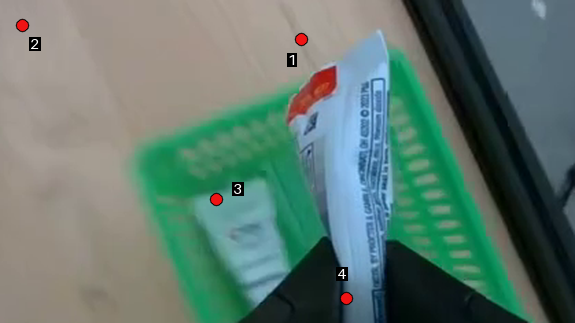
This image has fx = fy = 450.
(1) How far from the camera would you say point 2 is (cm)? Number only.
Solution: 20.8
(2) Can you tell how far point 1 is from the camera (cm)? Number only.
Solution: 22.7
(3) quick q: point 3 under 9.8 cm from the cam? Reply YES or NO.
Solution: NO
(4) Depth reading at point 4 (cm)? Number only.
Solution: 8.5
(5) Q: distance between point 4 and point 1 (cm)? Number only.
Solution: 16.6
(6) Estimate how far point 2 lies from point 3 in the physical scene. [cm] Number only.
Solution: 11.6
